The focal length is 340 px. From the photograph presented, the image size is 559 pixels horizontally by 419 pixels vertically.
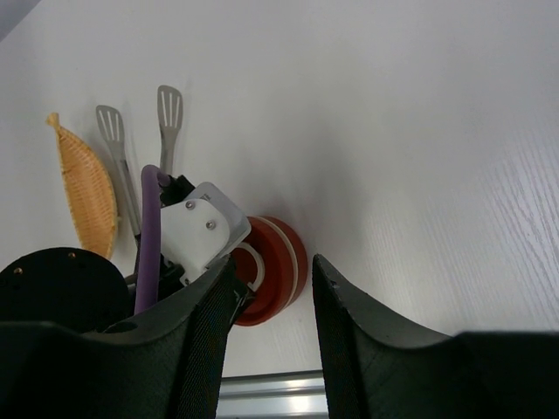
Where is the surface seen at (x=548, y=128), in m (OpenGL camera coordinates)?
(0.231, 0.072, -0.290)

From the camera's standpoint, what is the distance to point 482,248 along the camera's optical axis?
315 mm

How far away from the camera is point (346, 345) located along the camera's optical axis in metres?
0.076

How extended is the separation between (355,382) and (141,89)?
54.1cm

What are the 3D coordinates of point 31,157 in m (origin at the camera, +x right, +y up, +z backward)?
(-0.478, 0.106, -0.651)

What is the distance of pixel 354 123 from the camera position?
1.201 feet

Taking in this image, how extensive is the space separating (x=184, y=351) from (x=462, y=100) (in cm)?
34.2

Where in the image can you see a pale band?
(293, 253)

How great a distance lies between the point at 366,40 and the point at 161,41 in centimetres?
30.0

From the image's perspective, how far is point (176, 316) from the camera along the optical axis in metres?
0.082

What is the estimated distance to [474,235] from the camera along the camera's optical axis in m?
0.318

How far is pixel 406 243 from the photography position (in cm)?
34.6

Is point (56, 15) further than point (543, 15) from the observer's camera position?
Yes

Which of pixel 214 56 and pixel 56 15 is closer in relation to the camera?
pixel 214 56

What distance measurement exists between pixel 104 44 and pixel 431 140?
0.519 m

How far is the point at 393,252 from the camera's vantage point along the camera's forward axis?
35.2cm

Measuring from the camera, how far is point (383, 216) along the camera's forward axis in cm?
35.6

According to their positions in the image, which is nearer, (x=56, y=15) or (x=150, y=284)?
(x=150, y=284)
